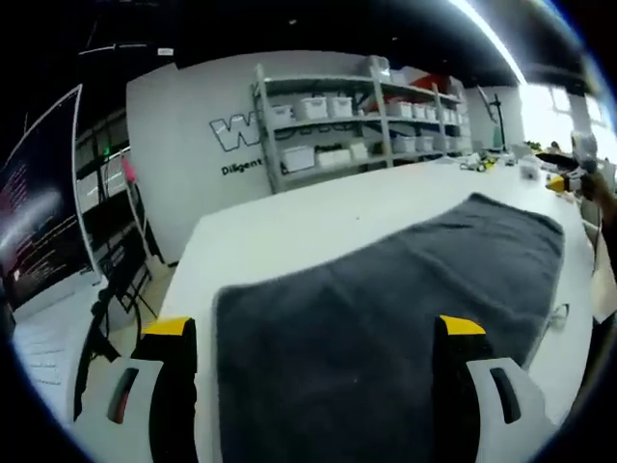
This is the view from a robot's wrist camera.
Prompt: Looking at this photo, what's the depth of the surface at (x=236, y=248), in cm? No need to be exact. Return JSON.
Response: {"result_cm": 49}

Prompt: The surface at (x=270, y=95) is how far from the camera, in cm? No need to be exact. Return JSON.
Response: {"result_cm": 246}

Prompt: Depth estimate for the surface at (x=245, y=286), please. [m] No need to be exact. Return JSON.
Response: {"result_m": 0.32}

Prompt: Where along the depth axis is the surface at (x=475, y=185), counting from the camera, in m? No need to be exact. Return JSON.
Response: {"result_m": 0.65}

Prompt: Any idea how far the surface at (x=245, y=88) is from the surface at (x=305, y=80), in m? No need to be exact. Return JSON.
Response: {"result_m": 1.00}

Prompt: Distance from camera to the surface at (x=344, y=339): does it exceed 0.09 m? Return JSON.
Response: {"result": true}

